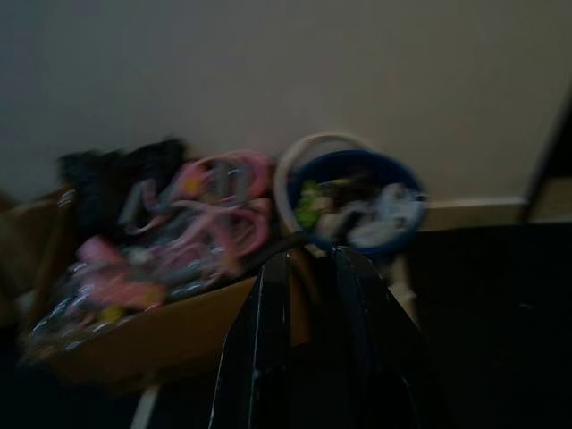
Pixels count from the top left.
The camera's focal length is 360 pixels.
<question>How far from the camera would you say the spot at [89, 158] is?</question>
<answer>842 millimetres or so.</answer>
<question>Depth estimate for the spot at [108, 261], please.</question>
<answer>The depth is 698 millimetres.</answer>
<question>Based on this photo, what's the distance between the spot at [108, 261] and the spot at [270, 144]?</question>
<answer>That's roughly 449 millimetres.</answer>
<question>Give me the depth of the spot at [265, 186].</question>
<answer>Looks like 811 millimetres.</answer>
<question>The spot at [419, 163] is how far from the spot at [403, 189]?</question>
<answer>Close to 149 millimetres.</answer>
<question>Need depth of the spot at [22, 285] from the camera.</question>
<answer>Its depth is about 953 millimetres.</answer>
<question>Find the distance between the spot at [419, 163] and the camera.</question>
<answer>I'd estimate 910 millimetres.</answer>
